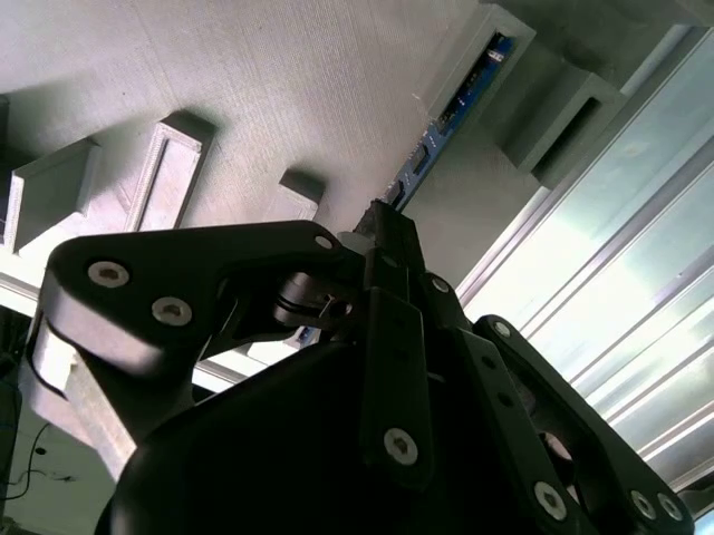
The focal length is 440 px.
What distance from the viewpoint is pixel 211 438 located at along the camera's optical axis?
6.1 centimetres

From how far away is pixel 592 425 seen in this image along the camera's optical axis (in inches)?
3.90

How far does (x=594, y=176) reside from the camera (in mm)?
176

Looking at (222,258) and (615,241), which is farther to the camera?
(615,241)

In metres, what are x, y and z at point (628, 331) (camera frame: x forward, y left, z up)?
(0.214, -0.134, -0.033)

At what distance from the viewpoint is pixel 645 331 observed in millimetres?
214

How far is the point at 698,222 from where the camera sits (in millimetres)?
184

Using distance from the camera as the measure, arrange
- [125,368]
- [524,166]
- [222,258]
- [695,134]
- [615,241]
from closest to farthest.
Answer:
[125,368] < [222,258] < [524,166] < [695,134] < [615,241]

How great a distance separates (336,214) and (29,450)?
5.947 feet

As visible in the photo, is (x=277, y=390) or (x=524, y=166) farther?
(x=524, y=166)

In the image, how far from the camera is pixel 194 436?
0.198 ft

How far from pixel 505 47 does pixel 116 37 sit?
0.130 metres

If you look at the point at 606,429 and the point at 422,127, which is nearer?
the point at 606,429

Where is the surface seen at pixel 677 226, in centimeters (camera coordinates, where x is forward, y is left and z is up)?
(18.5, -13.6, 1.6)

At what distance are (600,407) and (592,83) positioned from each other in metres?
0.185

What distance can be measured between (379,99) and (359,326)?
97 mm

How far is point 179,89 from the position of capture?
160 mm

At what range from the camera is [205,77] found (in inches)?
6.20

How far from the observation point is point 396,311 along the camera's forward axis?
9.8cm

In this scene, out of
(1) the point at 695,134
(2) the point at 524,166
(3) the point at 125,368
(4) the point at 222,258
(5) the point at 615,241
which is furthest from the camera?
(5) the point at 615,241

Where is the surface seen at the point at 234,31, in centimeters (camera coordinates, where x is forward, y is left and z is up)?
(14.9, 4.1, 7.9)

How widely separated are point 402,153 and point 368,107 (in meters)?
0.021
